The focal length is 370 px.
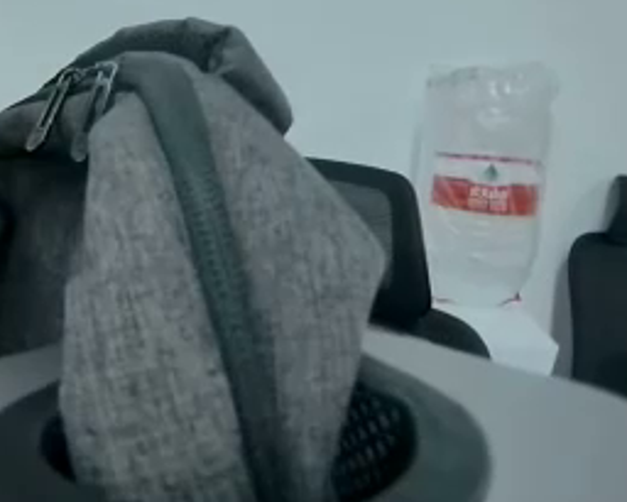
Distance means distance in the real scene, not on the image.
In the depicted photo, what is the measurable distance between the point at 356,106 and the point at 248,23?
1.015ft

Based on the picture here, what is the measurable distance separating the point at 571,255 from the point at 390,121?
528mm

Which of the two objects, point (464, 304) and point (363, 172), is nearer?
point (363, 172)

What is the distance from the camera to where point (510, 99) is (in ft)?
1.875

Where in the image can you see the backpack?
(182, 275)

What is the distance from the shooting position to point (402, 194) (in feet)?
1.326

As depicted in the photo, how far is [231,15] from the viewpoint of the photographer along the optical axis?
701mm

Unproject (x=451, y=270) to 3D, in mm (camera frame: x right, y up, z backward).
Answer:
(247, -41, -683)

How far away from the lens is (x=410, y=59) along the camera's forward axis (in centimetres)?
73.4

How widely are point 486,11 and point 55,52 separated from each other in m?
1.080

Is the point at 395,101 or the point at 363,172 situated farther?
the point at 395,101

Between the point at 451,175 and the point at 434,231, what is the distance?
10.4cm

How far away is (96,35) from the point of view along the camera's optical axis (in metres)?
0.701

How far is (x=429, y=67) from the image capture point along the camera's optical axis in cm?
74.1

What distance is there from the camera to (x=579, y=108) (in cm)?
76.1

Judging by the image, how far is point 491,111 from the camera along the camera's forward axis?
584mm

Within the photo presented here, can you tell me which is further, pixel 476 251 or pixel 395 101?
pixel 395 101

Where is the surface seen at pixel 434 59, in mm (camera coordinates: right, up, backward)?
(280, 397, -735)
